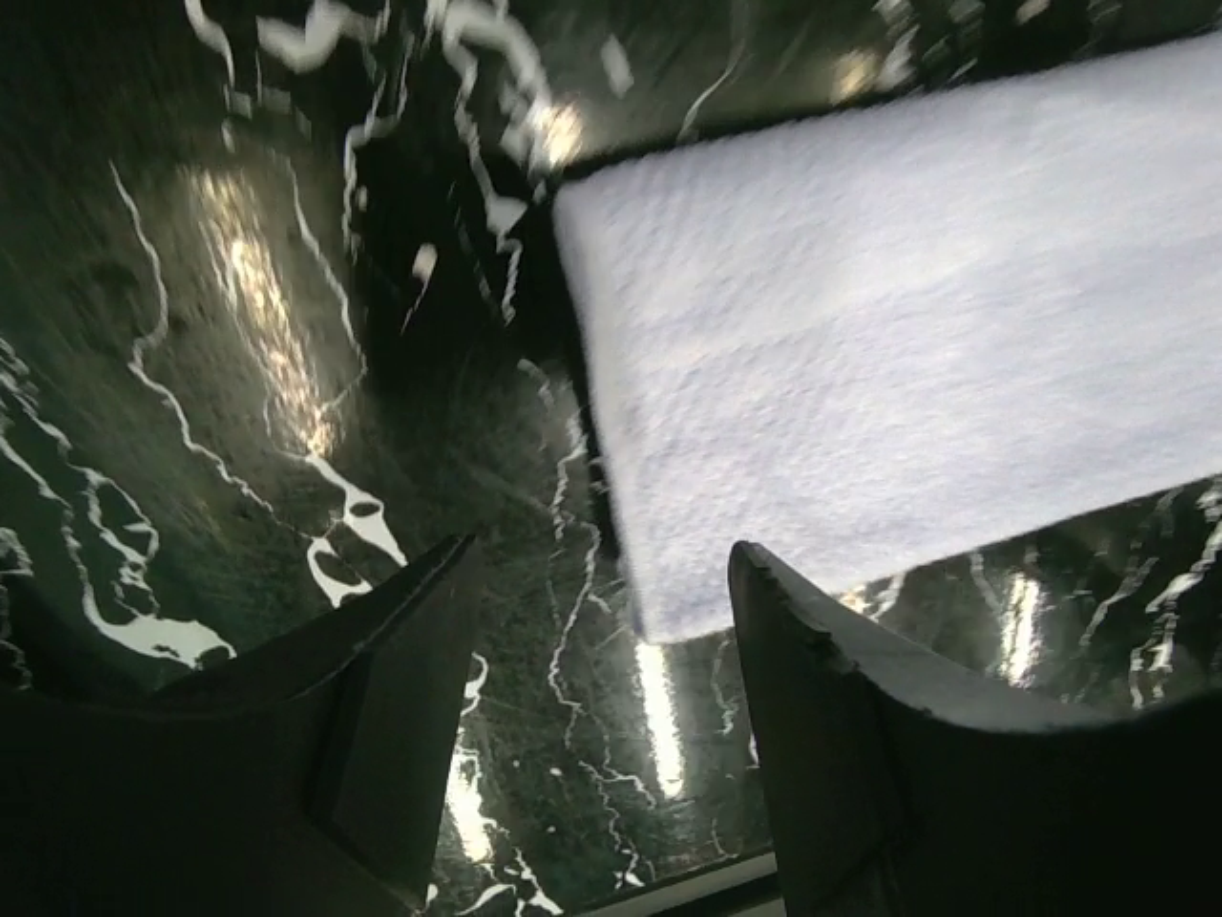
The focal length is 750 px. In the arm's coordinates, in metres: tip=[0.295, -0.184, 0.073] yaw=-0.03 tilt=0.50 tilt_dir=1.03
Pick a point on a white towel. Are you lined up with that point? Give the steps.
White towel: at (909, 333)
Spot straight below the gripper: (551, 453)
Gap right in the picture ≈ 0.089 m
Gap up in the picture ≈ 0.033 m
Picture right, in the arm's axes = (cos(yaw), sin(yaw)) = (cos(-0.03), sin(-0.03)) = (1.000, -0.030)
Picture up, in the arm's axes = (-sin(yaw), cos(yaw)) = (0.030, 1.000)
Move = gap right × picture right + gap up × picture up = 0.089 × (1.000, -0.030) + 0.033 × (0.030, 1.000) = (0.090, 0.030) m
Target = tip + move = (0.295, -0.184) + (0.090, 0.030) = (0.385, -0.154) m
Length of the move = √(0.090² + 0.030²) = 0.095 m
Lined up (within 0.02 m)? 0.095 ≥ 0.02, so no
